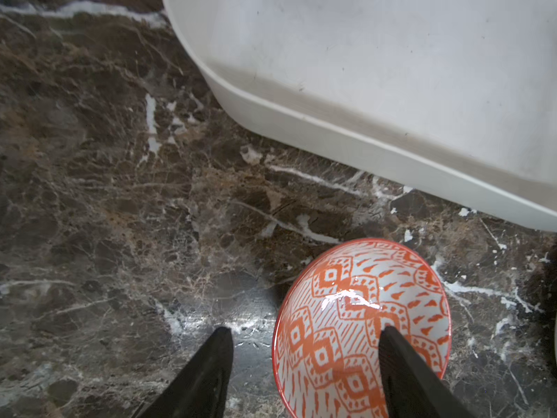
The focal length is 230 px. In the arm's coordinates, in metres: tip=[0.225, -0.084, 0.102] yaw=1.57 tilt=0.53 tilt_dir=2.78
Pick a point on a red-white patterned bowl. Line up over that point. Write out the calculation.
Red-white patterned bowl: at (368, 286)
Spot straight below the gripper: (288, 307)
Gap right in the picture ≈ 0.072 m
Gap up in the picture ≈ -0.006 m, ignoring height (the point only appears above the landing spot because of the viewpoint)
Picture right, in the arm's axes = (cos(yaw), sin(yaw)) = (cos(1.57), sin(1.57)) = (0.001, 1.000)
Picture up, in the arm's axes = (-sin(yaw), cos(yaw)) = (-1.000, 0.001)
Move = gap right × picture right + gap up × picture up = 0.072 × (0.001, 1.000) + (-0.006) × (-1.000, 0.001) = (0.006, 0.072) m
Goal = tip + move = (0.225, -0.084) + (0.006, 0.072) = (0.231, -0.012) m
Length of the move = √(0.006² + 0.072²) = 0.072 m
Lined up already (within 0.02 m)? 0.072 ≥ 0.02, so no
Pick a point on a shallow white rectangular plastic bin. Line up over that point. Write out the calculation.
Shallow white rectangular plastic bin: at (479, 100)
Spot straight below the gripper: (288, 307)
Gap right in the picture ≈ 0.190 m
Gap up in the picture ≈ 0.149 m
Picture right, in the arm's axes = (cos(yaw), sin(yaw)) = (cos(1.57), sin(1.57)) = (0.001, 1.000)
Picture up, in the arm's axes = (-sin(yaw), cos(yaw)) = (-1.000, 0.001)
Move = gap right × picture right + gap up × picture up = 0.190 × (0.001, 1.000) + 0.149 × (-1.000, 0.001) = (-0.149, 0.190) m
Goal = tip + move = (0.225, -0.084) + (-0.149, 0.190) = (0.076, 0.106) m
Length of the move = √((-0.149)² + 0.190²) = 0.241 m
Lined up already (within 0.02 m)? 0.241 ≥ 0.02, so no
